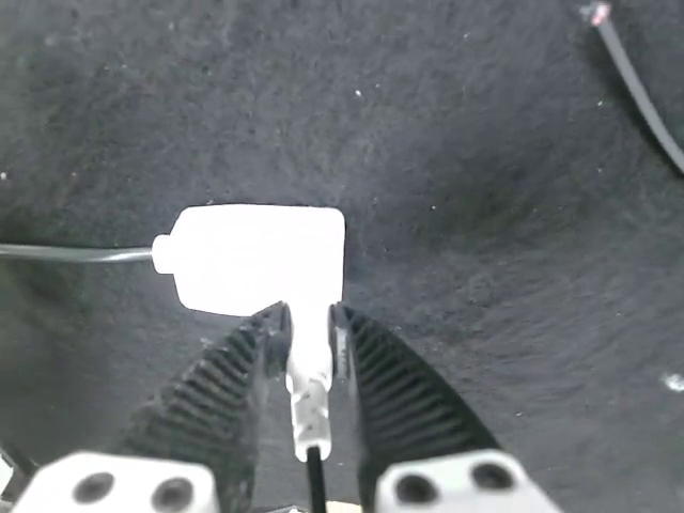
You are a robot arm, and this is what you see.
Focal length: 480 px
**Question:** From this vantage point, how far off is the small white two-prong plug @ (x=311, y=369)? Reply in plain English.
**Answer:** 4.7 inches or so.

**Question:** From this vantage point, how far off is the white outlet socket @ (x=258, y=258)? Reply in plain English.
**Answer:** 5.4 inches or so.

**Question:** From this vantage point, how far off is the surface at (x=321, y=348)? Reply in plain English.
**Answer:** 4.9 inches or so.

